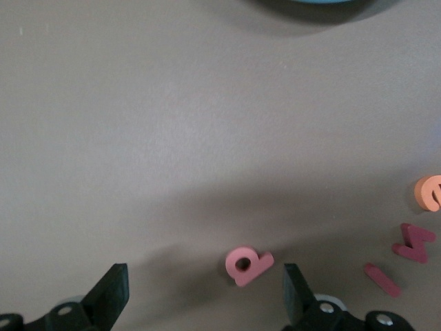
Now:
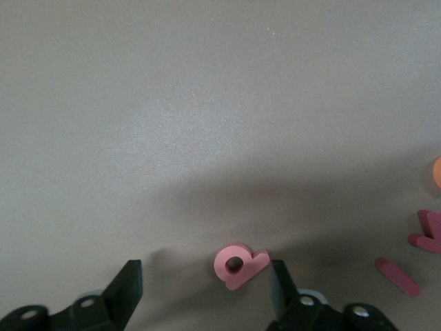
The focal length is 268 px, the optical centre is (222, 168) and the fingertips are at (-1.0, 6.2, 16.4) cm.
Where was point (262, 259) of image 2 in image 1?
[267, 260]
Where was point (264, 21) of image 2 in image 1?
[278, 56]
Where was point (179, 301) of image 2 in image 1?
[188, 294]
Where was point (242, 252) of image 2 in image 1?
[251, 254]
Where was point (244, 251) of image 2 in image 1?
[252, 253]
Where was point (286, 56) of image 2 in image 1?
[295, 87]
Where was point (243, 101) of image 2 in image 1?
[256, 123]
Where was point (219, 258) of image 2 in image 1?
[230, 258]
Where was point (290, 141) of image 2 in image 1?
[295, 159]
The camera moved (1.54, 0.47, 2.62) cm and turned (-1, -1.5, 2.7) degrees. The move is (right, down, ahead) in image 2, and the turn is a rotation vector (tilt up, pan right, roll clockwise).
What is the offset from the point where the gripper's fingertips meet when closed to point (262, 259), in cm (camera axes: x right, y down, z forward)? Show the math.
Same point in image 1: (267, 260)
Lens distortion: small
Without the rotation = (267, 260) rotated by (1, 1.5, -2.7) degrees = (278, 253)
Parallax in x = 278 - 262 = 16 px
Pixels from centre = 278 - 222 = 56 px
Depth = (focal length * move right - pixels from centre * move ahead) / parallax = (268 * 1.54 - 56 * 2.62) / 16 = (412.72 - 146.72) / 16 = 266 / 16 = 16.6 cm
Right of the camera = (x - centre x) * depth / focal length = (262 - 222) * 16.6 / 268 = 2.5 cm
Down from the camera = (y - centre y) * depth / focal length = (259 - 168) * 16.6 / 268 = 5.6 cm
Offset = (right, down, depth) - fingertips = (2.5, 5.6, 16.6) - (-1.0, 6.2, 16.4) = (3.5, -0.6, 0.2) cm
Is that point where the fingertips would close? maybe
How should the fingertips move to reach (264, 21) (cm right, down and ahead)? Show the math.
Same point in image 1: (278, 56)
Lens distortion: small
Without the rotation = (278, 56) rotated by (1, 1.5, -2.7) degrees = (280, 47)
Parallax in y = 47 - 21 = 26 px
Pixels from centre = 47 - 168 = -121 px
Depth = (focal length * move down - pixels from centre * move ahead) / parallax = (268 * 0.47 - (-121) * 2.62) / 26 = (125.96 - (-317.02)) / 26 = 442.98 / 26 = 17.0 cm
Right of the camera ~ 2.7 cm
Down from the camera ~ -9.5 cm
Offset = (right, down, depth) - fingertips = (2.7, -9.5, 17.0) - (-1.0, 6.2, 16.4) = (3.7, -15.7, 0.6) cm
Is that point where the fingertips would close? no
